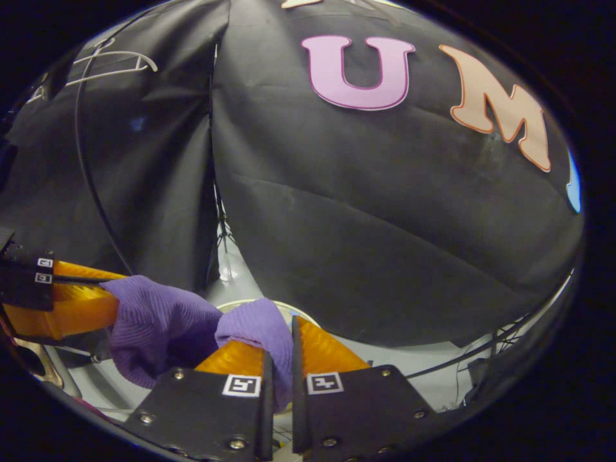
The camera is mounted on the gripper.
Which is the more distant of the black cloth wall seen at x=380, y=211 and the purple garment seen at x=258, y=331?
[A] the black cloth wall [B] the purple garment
[A]

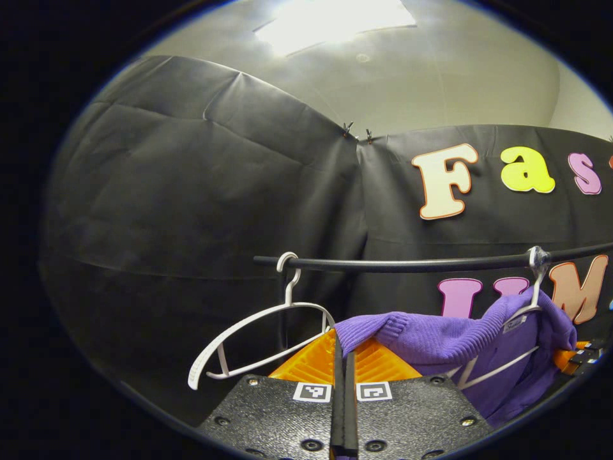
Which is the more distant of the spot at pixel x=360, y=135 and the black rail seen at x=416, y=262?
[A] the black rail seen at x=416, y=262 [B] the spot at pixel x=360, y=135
[B]

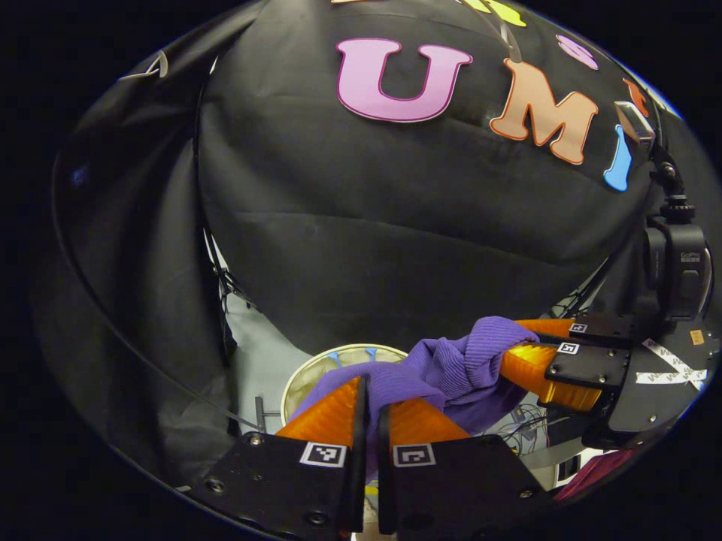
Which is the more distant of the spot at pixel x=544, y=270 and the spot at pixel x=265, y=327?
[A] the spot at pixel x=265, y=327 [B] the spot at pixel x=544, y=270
[A]

